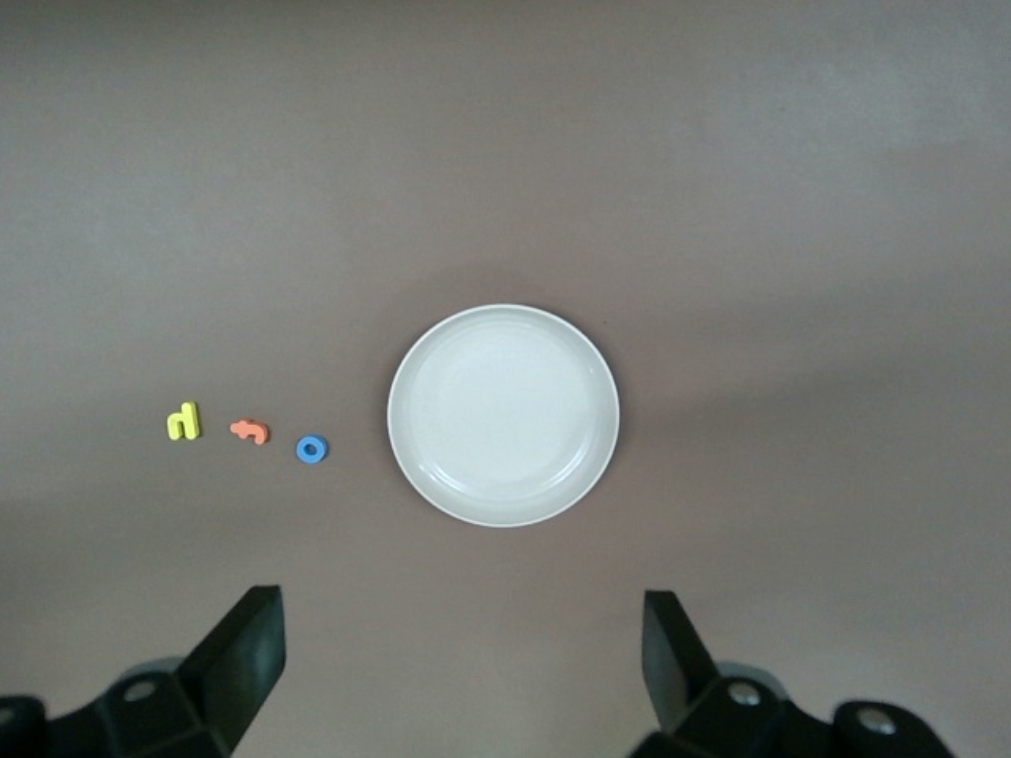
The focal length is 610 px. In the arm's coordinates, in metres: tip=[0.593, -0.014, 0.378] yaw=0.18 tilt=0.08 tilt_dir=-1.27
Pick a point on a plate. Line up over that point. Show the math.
Plate: pixel (503, 395)
Where the gripper would land: (488, 366)
Error right in the picture ≈ 0.013 m
Error up in the picture ≈ -0.026 m
Picture right, in the arm's axes = (cos(yaw), sin(yaw)) = (cos(0.18), sin(0.18)) = (0.984, 0.179)
Picture up, in the arm's axes = (-sin(yaw), cos(yaw)) = (-0.179, 0.984)
Move = error right × picture right + error up × picture up = 0.013 × (0.984, 0.179) + (-0.026) × (-0.179, 0.984) = (0.017, -0.023) m
Goal = tip + move = (0.593, -0.014) + (0.017, -0.023) = (0.610, -0.037) m
Distance to move = √(0.017² + (-0.023)²) = 0.029 m
Lined up before moving (within 0.02 m)? 0.029 ≥ 0.02, so no
